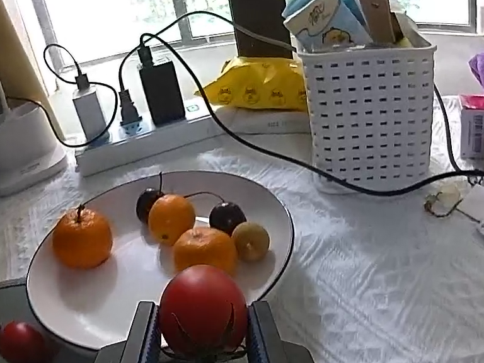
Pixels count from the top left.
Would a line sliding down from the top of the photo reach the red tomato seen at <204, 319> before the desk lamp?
no
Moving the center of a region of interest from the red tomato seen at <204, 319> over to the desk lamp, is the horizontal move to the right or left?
left
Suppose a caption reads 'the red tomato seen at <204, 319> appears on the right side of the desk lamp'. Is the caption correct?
yes
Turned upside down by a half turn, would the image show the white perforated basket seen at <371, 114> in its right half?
no
